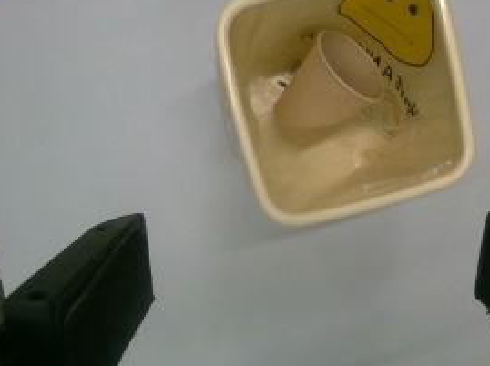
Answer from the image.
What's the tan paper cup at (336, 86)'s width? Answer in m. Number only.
0.062
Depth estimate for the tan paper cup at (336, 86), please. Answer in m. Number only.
0.304
